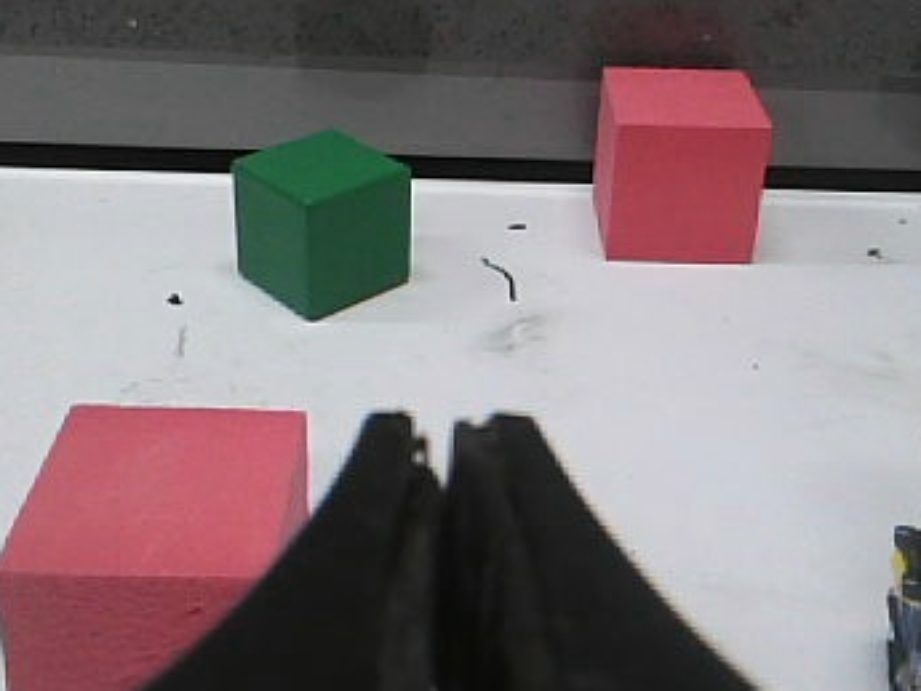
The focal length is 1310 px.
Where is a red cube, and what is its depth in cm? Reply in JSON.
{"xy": [684, 134], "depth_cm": 49.8}
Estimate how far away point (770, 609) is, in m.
0.355
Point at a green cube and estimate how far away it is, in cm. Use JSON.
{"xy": [321, 201], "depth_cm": 45.8}
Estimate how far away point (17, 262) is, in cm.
50.8
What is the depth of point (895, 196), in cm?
58.2
